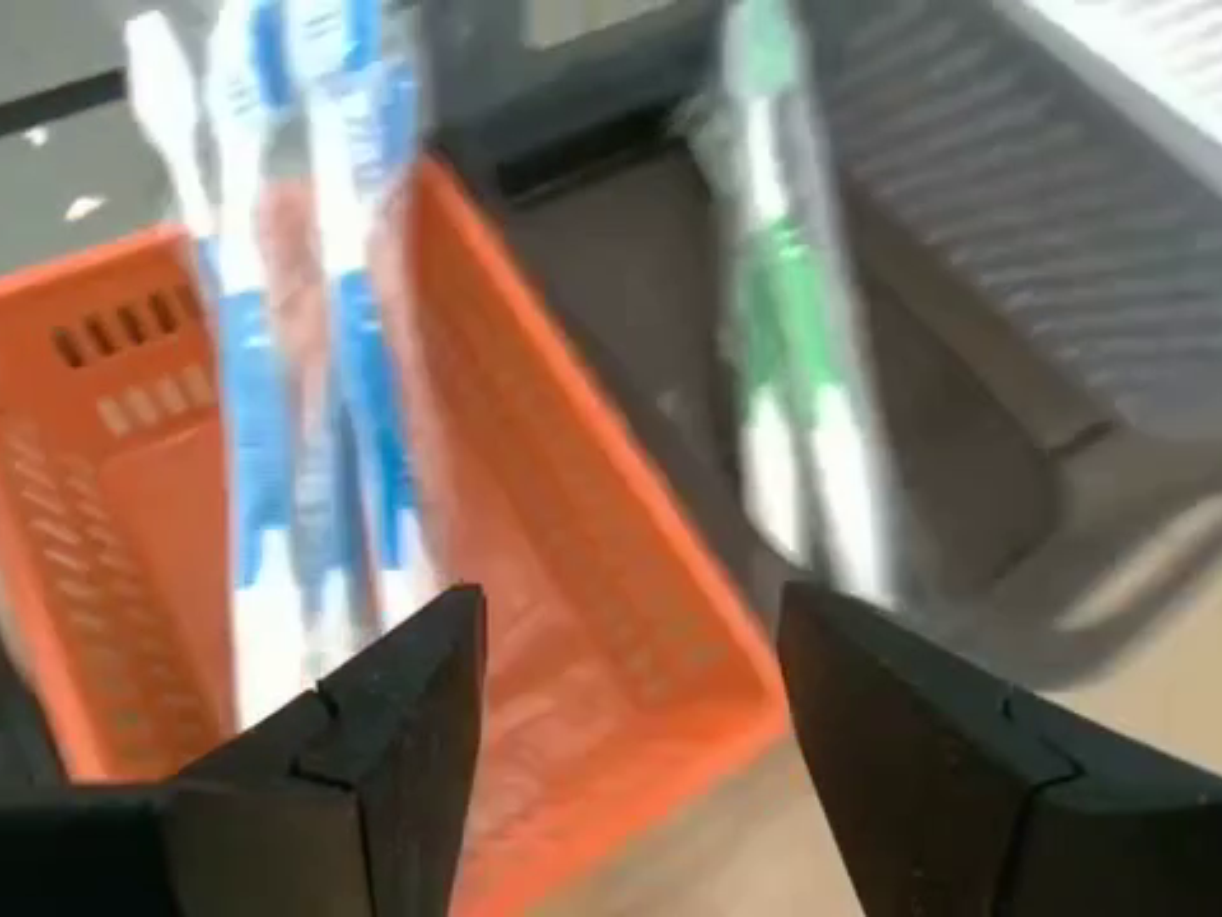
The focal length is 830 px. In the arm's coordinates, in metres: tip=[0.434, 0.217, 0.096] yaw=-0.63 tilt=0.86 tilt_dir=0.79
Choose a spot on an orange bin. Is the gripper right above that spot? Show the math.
Orange bin: pixel (632, 671)
Spot straight below the gripper: (528, 742)
Offset right in the image ≈ 0.022 m
Offset up in the image ≈ 0.015 m
Image right, in the arm's axes = (cos(yaw), sin(yaw)) = (cos(-0.63), sin(-0.63)) = (0.808, -0.589)
Image up, in the arm's axes = (-sin(yaw), cos(yaw)) = (0.589, 0.808)
Move = offset right * image right + offset up * image up = 0.022 * (0.808, -0.589) + 0.015 * (0.589, 0.808) = (0.027, -0.001) m
New position = tip + move = (0.434, 0.217) + (0.027, -0.001) = (0.461, 0.216) m
Length of the move = sqrt(0.027^2 + (-0.001)^2) = 0.027 m
Lined up (within 0.02 m)? 0.027 >= 0.02, so no
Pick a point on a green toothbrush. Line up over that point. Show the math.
Green toothbrush: pixel (813, 454)
Spot straight below the gripper: (528, 742)
Offset right in the image ≈ 0.066 m
Offset up in the image ≈ 0.066 m
Image right, in the arm's axes = (cos(yaw), sin(yaw)) = (cos(-0.63), sin(-0.63)) = (0.808, -0.589)
Image up, in the arm's axes = (-sin(yaw), cos(yaw)) = (0.589, 0.808)
Move = offset right * image right + offset up * image up = 0.066 * (0.808, -0.589) + 0.066 * (0.589, 0.808) = (0.092, 0.014) m
New position = tip + move = (0.434, 0.217) + (0.092, 0.014) = (0.526, 0.231) m
Length of the move = sqrt(0.092^2 + 0.014^2) = 0.093 m
Lined up before moving (within 0.02 m)? 0.093 >= 0.02, so no
